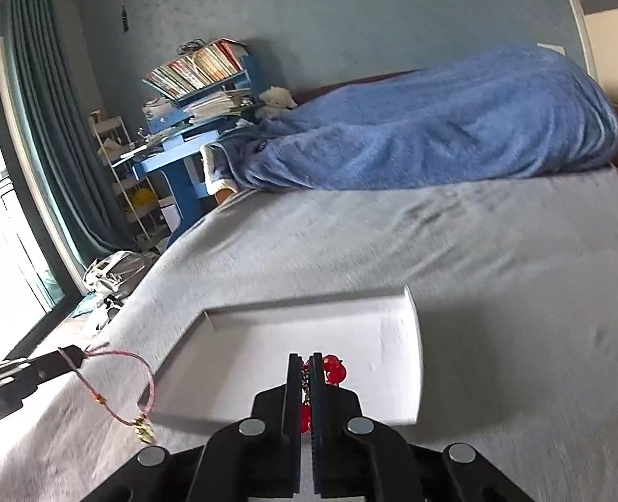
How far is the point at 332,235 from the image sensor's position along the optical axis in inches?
25.68

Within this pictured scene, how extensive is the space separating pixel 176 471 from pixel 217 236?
778 mm

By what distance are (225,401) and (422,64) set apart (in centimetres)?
172.2

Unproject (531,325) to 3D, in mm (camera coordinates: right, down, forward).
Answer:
(255, 77, 295)

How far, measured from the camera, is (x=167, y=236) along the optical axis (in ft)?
6.901

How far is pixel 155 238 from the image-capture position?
211.7 centimetres

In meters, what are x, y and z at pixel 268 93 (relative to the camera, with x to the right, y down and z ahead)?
(-0.213, -0.855, 1.576)

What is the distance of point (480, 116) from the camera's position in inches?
31.99

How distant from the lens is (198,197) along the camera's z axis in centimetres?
204.6

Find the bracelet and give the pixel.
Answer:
[134, 388]

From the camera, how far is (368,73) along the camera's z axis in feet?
4.945

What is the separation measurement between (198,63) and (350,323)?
1.734m

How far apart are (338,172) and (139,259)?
121.9 centimetres

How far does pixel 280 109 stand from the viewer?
1591mm

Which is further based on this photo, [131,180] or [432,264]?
[131,180]

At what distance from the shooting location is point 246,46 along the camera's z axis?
1.569 m

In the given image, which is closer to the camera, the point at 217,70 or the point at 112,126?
the point at 217,70

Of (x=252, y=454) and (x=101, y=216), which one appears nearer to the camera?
(x=252, y=454)
